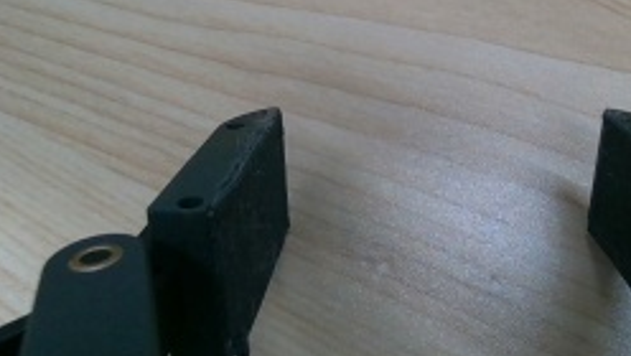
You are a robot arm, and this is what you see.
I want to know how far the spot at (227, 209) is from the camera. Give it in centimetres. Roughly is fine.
Depth: 6 centimetres.
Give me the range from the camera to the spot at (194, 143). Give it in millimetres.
Maybe 119 millimetres.
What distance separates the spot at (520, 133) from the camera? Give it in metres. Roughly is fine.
The spot at (520, 133) sits about 0.11 metres away.
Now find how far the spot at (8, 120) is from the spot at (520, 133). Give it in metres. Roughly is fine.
Around 0.11 metres.
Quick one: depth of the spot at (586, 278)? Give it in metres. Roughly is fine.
It's 0.10 metres away.
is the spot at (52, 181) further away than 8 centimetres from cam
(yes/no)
Yes
